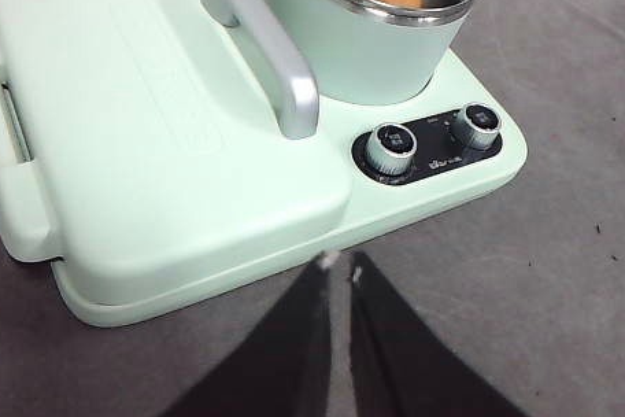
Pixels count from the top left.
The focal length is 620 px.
I'm wondering whether the knob at pixel (392, 140) is less wide than 3 inches. True or false? true
At what distance from the camera does the knob at pixel (392, 140) appear? Don't use digits. seventeen inches
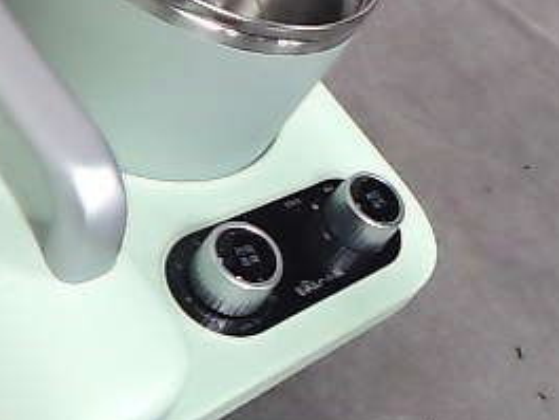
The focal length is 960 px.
At what distance from the camera does the knob at pixel (237, 262) appear? Don't use digits. fifteen inches
